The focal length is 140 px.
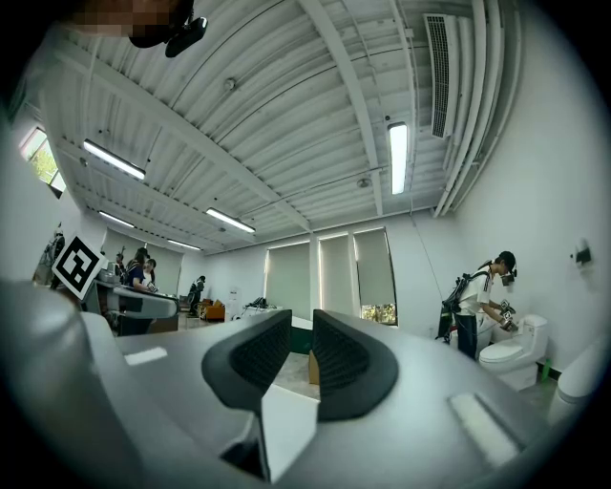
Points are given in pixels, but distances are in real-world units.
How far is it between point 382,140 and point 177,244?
667.6 cm

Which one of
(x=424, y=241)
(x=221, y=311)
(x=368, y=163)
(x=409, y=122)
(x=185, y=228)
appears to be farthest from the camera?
(x=221, y=311)

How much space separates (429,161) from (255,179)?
8.546ft

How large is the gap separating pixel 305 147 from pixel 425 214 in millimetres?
2715

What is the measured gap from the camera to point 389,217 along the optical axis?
286.2 cm

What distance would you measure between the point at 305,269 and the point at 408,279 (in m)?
2.23

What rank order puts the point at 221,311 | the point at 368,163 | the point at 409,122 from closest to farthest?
the point at 409,122 < the point at 368,163 < the point at 221,311

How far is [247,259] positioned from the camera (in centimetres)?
438.7

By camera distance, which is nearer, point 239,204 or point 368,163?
point 368,163

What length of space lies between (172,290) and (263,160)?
5875mm

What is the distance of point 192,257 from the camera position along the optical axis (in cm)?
574.0

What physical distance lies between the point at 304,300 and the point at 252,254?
7.178ft

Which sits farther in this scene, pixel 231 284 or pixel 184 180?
pixel 231 284

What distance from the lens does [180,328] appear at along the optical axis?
251.3cm

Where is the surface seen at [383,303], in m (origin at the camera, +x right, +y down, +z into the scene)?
(1.551, 1.262, 2.469)

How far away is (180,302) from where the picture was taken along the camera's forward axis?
4.30 metres

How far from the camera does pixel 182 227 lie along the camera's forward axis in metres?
3.46

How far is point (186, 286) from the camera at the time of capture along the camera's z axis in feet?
16.37

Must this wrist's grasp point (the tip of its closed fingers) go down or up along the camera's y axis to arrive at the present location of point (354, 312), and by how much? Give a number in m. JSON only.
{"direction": "down", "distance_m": 1.427}

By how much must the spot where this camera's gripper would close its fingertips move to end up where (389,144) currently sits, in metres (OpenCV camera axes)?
(0.902, -1.025, 1.105)

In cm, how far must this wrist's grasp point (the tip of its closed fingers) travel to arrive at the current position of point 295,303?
349.2

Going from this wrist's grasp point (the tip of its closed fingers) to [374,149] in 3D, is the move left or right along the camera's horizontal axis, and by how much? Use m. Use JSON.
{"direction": "right", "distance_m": 0.813}

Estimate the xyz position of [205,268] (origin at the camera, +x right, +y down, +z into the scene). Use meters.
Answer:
(-4.057, 1.263, 5.271)

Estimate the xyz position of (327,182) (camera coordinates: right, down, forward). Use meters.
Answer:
(0.349, -0.797, 1.980)

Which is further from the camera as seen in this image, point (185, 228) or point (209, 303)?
point (209, 303)

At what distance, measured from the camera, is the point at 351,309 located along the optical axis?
8.772ft

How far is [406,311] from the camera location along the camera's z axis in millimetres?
2146
